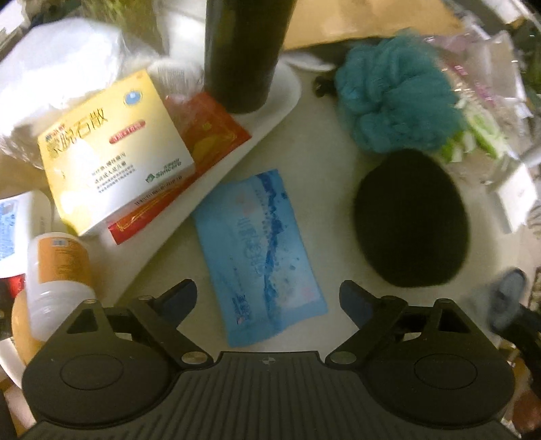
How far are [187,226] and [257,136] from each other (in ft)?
0.338

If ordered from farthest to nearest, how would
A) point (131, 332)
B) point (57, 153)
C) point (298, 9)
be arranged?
point (298, 9), point (57, 153), point (131, 332)

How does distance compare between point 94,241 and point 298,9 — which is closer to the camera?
point 94,241

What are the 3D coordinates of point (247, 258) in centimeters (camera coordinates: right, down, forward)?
(-1.5, 2.6, 19.2)

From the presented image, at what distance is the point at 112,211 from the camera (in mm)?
153

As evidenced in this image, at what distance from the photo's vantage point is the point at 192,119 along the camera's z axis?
207mm

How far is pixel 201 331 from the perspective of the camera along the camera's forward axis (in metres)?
0.184

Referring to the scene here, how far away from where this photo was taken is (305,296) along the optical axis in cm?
19.8

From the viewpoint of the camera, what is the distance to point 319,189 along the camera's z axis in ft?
0.765

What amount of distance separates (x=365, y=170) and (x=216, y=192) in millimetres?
155

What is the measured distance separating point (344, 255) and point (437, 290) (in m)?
0.135

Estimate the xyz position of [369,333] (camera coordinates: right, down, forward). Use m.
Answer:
(0.033, 0.035, 0.070)

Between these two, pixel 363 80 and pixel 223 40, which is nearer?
pixel 223 40

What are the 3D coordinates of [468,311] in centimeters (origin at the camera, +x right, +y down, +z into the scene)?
(26.7, 11.6, 23.8)

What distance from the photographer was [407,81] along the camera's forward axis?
0.178 meters

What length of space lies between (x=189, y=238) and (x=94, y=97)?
0.507 ft

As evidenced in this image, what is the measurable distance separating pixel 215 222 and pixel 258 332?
0.309 feet

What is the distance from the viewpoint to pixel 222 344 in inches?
7.26

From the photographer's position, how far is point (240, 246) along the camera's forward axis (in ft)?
0.633

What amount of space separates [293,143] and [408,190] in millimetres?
120

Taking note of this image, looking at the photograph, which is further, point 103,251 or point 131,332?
point 103,251

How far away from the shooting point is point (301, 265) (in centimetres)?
19.8

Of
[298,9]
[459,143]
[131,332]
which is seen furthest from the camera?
[459,143]
